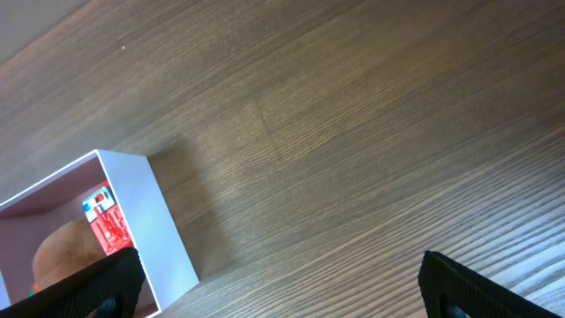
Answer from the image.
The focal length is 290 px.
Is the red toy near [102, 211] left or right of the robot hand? Left
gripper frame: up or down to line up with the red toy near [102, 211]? Down
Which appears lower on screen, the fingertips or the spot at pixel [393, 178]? The fingertips
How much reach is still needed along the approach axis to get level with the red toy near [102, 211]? 20.4 cm
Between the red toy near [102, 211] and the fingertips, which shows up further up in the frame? The red toy near [102, 211]
